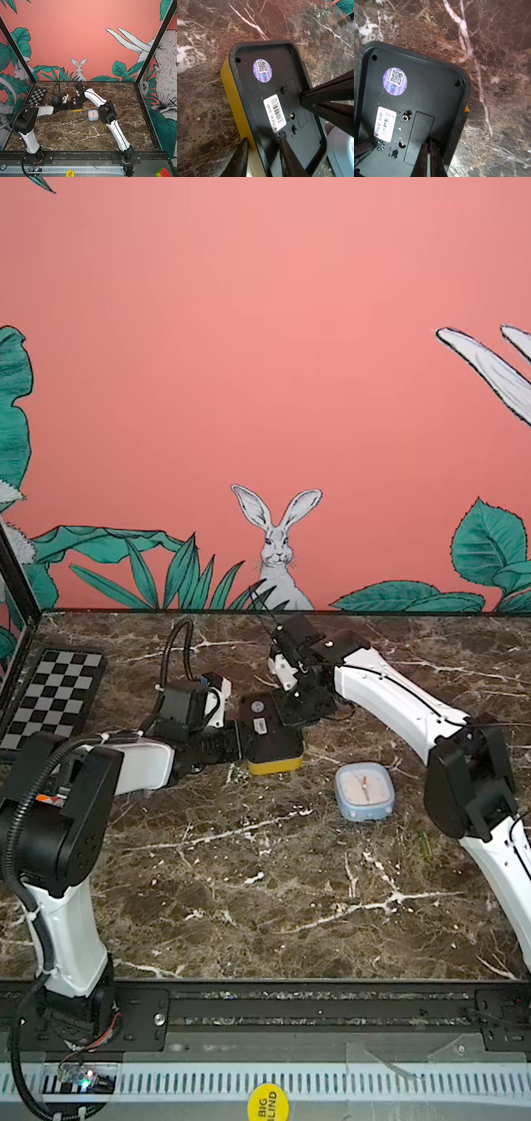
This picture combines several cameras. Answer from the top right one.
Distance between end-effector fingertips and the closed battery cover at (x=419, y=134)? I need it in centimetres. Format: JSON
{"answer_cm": 1.5}
